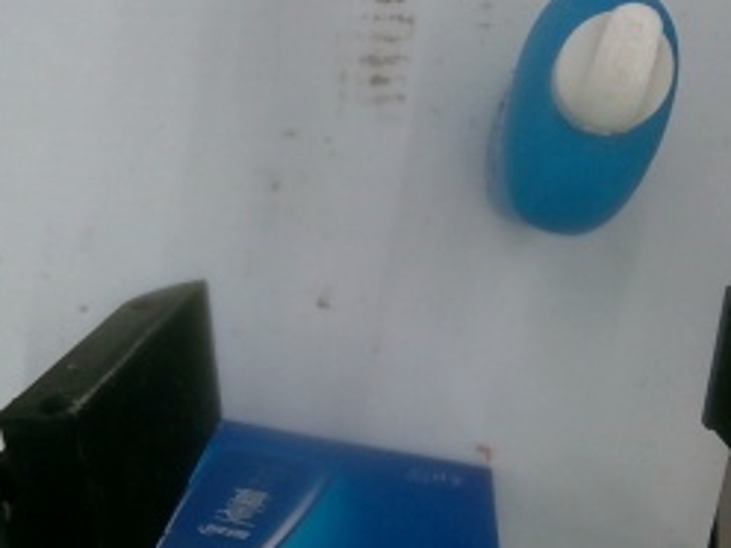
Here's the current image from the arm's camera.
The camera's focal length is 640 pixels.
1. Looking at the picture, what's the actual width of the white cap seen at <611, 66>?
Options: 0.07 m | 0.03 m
0.03 m
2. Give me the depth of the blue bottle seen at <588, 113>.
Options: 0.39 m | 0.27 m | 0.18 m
0.18 m
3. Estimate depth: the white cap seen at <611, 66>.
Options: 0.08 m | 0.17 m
0.17 m
